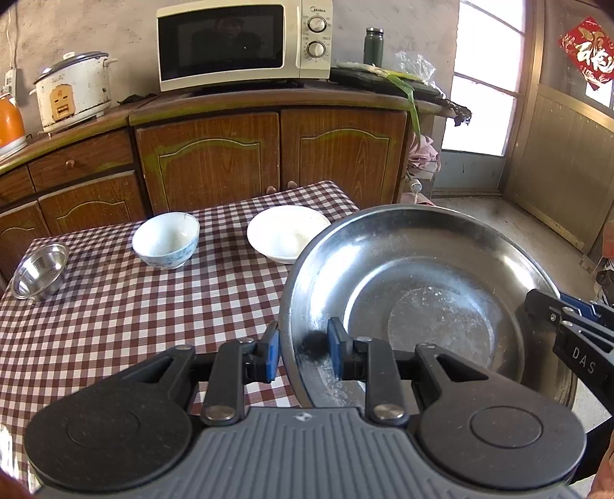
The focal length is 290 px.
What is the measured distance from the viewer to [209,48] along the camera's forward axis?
1.817 feet

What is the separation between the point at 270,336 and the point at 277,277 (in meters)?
0.376

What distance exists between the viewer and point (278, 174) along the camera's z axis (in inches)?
29.83

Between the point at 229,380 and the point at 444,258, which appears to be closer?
the point at 229,380

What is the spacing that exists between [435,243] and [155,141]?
2.267ft

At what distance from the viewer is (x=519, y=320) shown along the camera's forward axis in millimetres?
167

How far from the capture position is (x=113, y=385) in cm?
6.1

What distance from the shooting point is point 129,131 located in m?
0.577

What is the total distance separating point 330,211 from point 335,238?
470mm

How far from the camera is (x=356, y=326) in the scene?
0.586ft

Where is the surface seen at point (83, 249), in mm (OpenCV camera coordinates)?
(-527, -28, 528)

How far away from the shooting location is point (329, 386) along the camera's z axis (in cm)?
14.4

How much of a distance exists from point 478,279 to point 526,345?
0.067 meters

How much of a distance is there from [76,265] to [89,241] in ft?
0.347

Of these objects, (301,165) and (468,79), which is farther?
(468,79)

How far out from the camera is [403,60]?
854mm

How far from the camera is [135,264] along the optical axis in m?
0.497

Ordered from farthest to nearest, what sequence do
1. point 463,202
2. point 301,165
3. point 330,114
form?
1. point 463,202
2. point 301,165
3. point 330,114

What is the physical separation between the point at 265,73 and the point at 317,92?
151mm

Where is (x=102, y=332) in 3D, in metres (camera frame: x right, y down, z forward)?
(-0.334, 0.118, 0.372)

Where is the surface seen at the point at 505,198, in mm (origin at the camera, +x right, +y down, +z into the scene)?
(1608, -508, 1850)

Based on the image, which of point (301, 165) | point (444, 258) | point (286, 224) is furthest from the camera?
point (301, 165)
